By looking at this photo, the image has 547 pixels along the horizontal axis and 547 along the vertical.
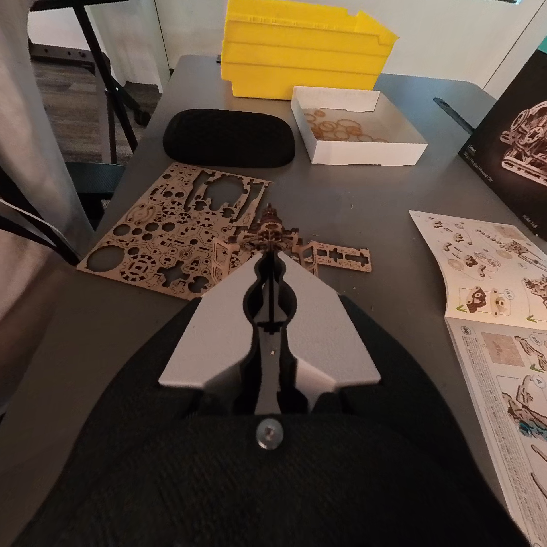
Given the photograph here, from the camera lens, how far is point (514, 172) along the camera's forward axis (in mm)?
310

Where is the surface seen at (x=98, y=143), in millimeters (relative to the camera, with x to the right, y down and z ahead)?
(-1168, -867, 1533)

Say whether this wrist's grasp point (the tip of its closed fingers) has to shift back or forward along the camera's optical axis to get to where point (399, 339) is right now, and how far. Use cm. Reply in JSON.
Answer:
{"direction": "forward", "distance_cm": 4.5}

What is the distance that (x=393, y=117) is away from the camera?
400mm

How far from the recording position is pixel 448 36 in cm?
218.3

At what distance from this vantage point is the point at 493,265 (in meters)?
0.235

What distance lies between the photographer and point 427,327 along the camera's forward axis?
20.7cm

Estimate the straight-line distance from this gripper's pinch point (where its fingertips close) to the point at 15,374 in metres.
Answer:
0.293

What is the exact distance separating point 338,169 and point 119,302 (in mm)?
318

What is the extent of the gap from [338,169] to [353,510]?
361 mm

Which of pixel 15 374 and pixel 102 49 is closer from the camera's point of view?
pixel 15 374

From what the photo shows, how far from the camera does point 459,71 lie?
2.400 meters

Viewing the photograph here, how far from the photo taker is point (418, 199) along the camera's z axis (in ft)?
1.023

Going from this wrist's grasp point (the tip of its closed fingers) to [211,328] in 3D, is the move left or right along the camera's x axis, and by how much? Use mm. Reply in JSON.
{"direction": "left", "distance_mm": 20}

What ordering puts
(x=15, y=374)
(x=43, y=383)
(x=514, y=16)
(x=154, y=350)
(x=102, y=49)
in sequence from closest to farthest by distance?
(x=154, y=350)
(x=43, y=383)
(x=15, y=374)
(x=102, y=49)
(x=514, y=16)

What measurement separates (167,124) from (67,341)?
0.339 meters

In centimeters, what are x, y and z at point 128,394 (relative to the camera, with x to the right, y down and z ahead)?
(-3.9, 3.2, 6.1)

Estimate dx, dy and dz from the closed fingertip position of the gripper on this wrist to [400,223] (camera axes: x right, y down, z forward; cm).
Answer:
(15.8, -4.9, 12.9)

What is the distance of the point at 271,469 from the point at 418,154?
425 millimetres

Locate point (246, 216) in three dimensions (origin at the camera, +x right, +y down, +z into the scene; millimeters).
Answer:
(-30, -64, 257)

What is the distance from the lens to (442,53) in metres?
2.281

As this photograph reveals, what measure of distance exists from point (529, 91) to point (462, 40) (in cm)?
315.6

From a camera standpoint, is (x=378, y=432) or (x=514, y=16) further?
(x=514, y=16)

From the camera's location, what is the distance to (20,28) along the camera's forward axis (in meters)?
0.195

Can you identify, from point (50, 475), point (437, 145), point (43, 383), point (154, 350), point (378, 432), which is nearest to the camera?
point (378, 432)

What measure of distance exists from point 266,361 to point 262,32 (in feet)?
1.567

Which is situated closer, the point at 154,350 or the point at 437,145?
the point at 154,350
